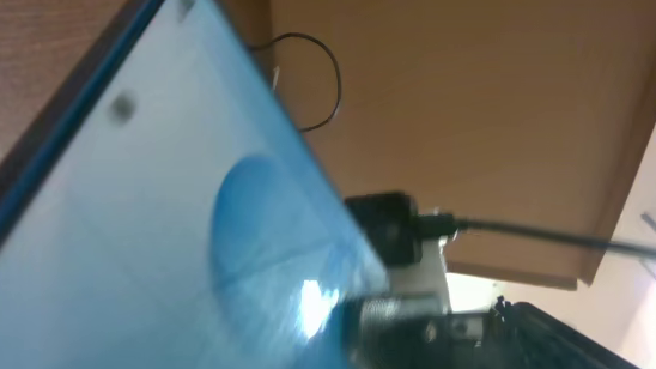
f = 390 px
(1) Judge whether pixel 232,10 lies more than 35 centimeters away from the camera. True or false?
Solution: true
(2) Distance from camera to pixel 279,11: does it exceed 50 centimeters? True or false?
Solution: true
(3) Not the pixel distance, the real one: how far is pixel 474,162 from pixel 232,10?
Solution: 57.0 centimeters
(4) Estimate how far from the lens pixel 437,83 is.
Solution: 78.4 centimeters
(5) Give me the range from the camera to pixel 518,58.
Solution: 73.9 centimeters
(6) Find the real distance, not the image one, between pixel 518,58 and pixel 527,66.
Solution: 2.4 centimeters
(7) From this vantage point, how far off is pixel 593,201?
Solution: 83.4 centimeters
